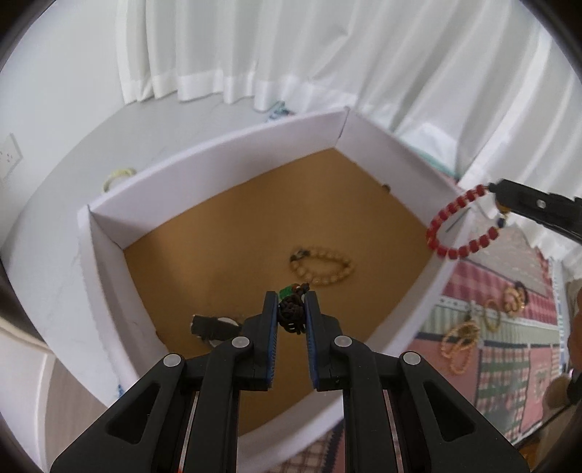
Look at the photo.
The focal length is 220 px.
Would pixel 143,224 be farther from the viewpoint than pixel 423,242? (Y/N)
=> N.
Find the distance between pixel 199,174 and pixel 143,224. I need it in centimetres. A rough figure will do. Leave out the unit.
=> 11
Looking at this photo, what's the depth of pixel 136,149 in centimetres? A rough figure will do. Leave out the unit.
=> 40
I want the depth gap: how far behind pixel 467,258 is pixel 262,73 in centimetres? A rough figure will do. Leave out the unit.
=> 9
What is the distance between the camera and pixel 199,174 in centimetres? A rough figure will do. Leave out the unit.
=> 28
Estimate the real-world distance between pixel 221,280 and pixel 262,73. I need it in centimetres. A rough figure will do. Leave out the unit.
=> 49
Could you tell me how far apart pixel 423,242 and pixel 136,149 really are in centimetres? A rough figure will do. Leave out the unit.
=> 63
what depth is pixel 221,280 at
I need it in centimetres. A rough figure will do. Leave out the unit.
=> 26
